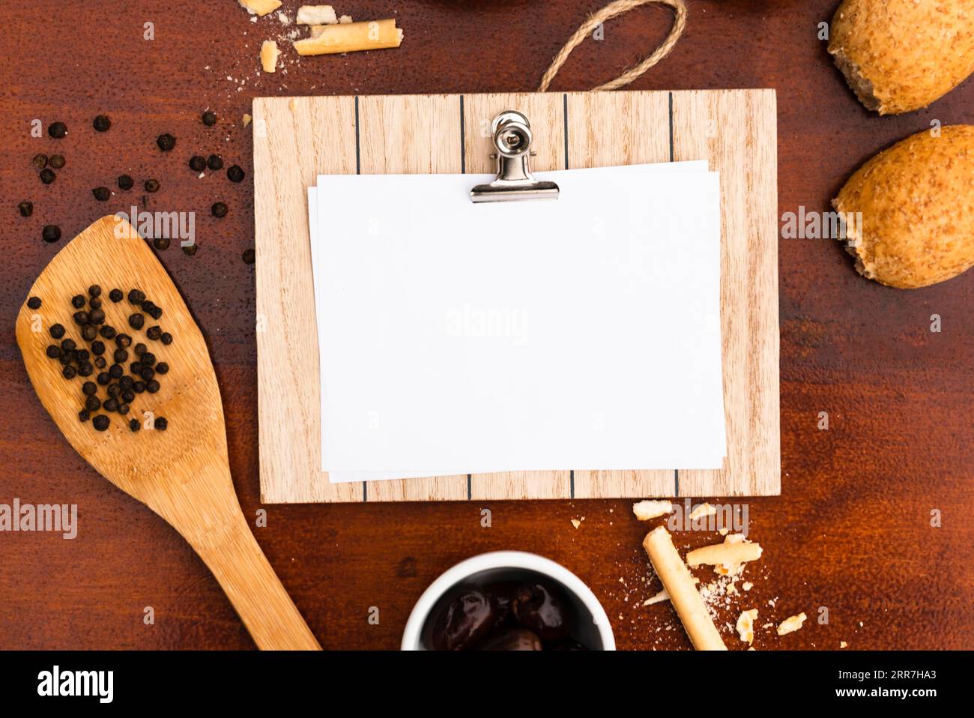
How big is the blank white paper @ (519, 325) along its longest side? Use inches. 6.0 inches
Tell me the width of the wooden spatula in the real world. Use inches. 2.3 inches
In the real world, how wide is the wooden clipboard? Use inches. 7.8 inches
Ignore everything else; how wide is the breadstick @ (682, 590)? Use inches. 0.4 inches
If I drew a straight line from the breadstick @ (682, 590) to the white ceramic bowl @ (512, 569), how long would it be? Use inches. 2.9 inches
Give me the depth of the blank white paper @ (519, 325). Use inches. 13.9 inches
